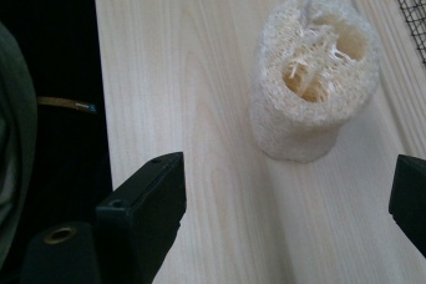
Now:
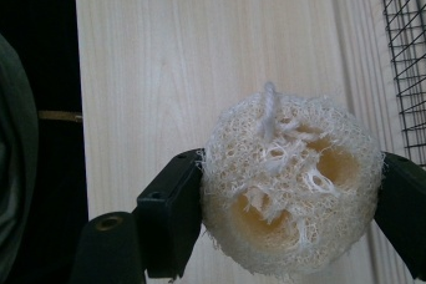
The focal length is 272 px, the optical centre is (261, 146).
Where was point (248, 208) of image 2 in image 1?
moved
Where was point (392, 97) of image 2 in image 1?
[400, 26]
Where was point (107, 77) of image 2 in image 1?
[127, 27]
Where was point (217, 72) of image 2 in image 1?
[236, 16]
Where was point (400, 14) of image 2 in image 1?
out of view
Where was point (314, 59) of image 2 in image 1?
[324, 0]
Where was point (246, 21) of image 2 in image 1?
out of view
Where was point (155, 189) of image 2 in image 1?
on the gripper
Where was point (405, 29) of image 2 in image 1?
out of view
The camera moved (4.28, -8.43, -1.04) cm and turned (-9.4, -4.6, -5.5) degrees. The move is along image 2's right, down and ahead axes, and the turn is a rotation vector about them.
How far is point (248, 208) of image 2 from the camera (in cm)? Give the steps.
Same point in image 1: it moved, so can't triangulate
Depth by eye ≈ 7.5 cm
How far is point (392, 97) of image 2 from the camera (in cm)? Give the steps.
Same point in image 1: (400, 26)
Lens distortion: small
With the camera's turn undone = (400, 26) rotated by (9.4, 4.6, 5.5) degrees = (458, -22)
Shift in y = -22 − 97 = -119 px
Pixels from centre = -22 − 146 = -168 px
Depth = (focal length × move down − pixels from centre × move ahead) ÷ shift = (272 × (-8.43) − (-168) × (-1.04)) ÷ (-119) = (-2292.96 − 174.72) ÷ (-119) = -2467.68 ÷ (-119) = 20.7 cm
